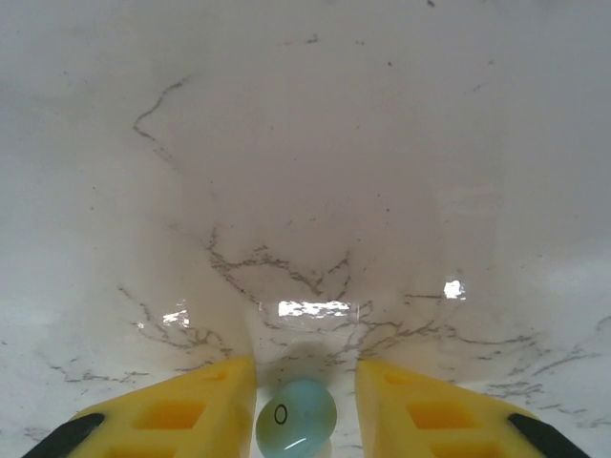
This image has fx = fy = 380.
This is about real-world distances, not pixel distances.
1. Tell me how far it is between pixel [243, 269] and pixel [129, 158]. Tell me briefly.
Around 0.031 metres, point to point.
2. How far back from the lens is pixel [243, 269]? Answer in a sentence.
Pixel [243, 269] sits about 0.081 metres away.
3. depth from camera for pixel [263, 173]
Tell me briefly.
About 0.071 metres.
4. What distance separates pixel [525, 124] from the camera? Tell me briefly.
About 0.066 metres.
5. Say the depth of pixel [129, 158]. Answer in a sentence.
The camera is 0.071 metres from pixel [129, 158].
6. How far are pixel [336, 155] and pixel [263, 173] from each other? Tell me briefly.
roughly 0.014 metres
